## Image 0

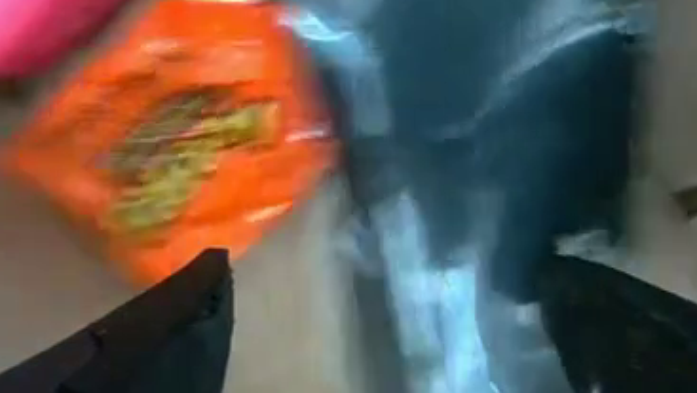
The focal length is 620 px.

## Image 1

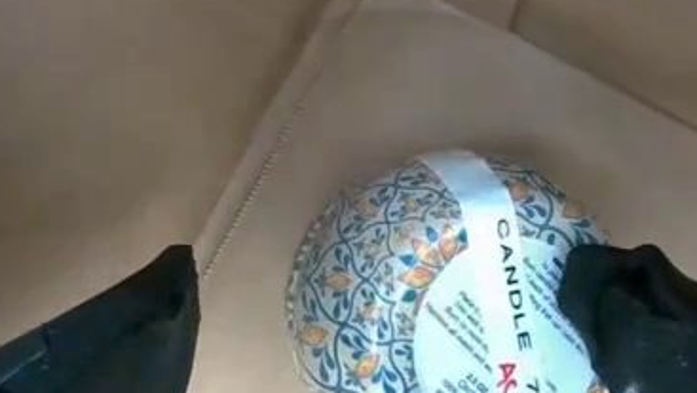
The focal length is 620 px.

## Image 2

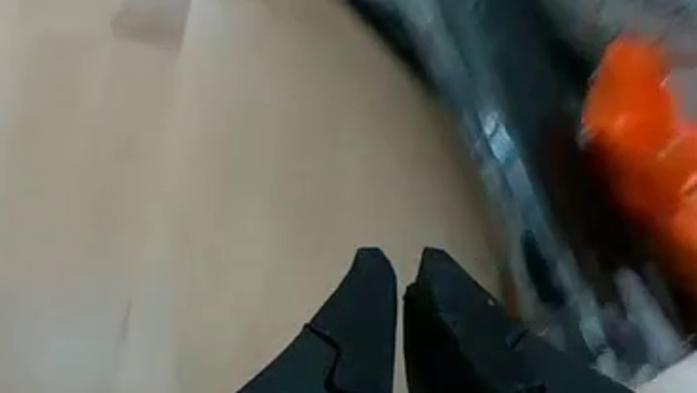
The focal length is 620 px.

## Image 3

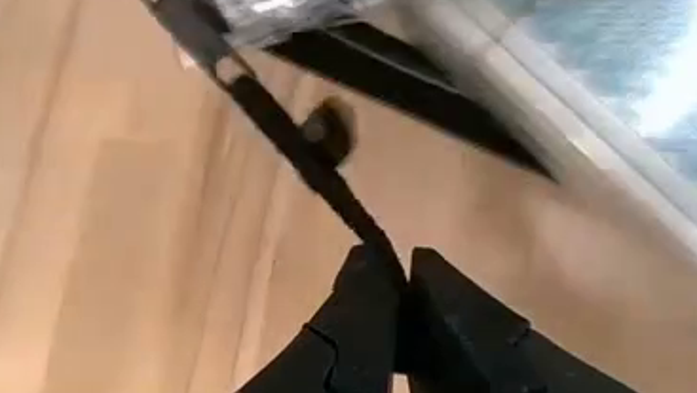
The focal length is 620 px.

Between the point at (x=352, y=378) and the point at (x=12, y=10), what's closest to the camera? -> the point at (x=352, y=378)
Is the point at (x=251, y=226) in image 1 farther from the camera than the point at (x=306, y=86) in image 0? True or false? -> true
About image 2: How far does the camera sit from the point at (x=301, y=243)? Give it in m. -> 0.154 m
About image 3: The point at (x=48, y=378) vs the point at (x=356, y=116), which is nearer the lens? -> the point at (x=356, y=116)
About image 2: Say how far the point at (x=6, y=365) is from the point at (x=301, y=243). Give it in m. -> 0.069 m
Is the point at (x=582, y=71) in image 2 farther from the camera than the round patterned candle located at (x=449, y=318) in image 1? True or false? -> true
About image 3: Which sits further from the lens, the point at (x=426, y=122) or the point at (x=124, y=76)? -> the point at (x=124, y=76)
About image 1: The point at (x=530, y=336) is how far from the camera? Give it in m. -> 0.109 m
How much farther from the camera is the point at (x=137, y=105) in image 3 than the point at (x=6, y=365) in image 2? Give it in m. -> 0.103 m
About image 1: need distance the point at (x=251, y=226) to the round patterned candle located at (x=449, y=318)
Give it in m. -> 0.055 m
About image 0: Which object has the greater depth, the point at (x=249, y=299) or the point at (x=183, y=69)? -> the point at (x=249, y=299)
